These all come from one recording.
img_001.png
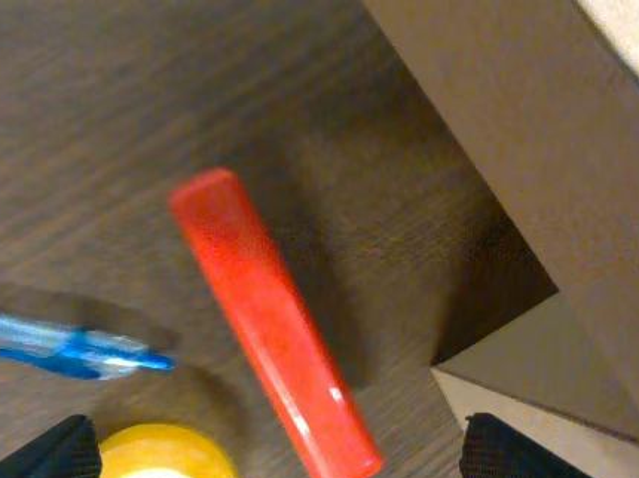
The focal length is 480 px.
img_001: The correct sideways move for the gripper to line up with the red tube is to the left.
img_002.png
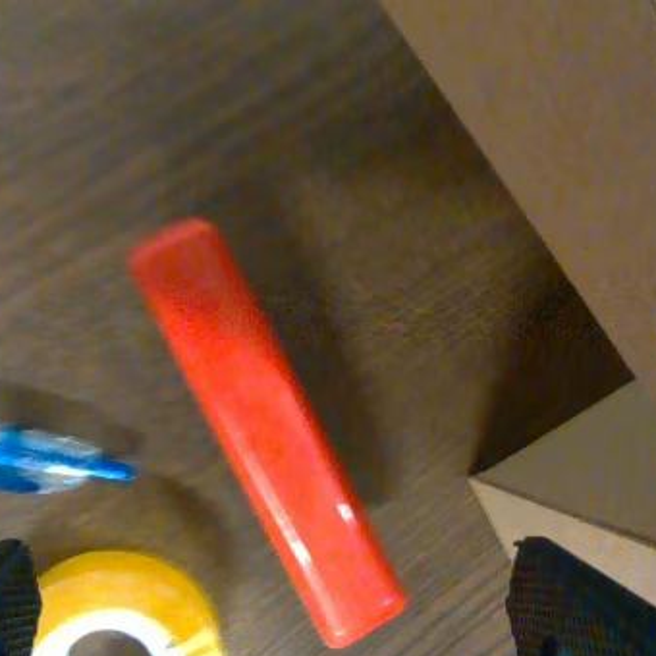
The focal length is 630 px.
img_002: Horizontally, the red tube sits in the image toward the left.
